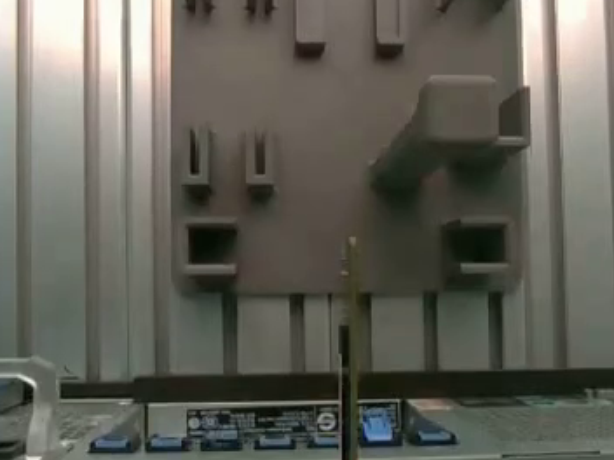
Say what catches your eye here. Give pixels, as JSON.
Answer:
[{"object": "stick", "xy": [354, 377]}]

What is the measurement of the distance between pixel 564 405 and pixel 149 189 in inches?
10.28

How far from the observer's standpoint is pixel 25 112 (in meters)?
0.410

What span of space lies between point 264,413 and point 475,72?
23.8 cm

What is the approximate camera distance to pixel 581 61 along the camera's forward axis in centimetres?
43.4

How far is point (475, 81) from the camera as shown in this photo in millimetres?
278

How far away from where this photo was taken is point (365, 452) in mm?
249

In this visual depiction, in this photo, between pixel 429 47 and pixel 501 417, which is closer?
pixel 501 417

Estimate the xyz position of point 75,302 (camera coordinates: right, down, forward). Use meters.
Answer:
(-0.134, 0.042, 0.399)

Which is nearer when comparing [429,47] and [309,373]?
[309,373]

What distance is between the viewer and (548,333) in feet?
1.355

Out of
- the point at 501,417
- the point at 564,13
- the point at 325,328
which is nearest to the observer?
the point at 501,417

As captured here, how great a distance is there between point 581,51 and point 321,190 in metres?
0.185

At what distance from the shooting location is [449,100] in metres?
0.276

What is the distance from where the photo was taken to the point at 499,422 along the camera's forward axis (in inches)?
12.05

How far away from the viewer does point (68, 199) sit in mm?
405

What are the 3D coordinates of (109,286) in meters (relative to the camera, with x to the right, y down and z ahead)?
(-0.115, 0.033, 0.401)

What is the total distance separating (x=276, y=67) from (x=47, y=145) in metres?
0.142
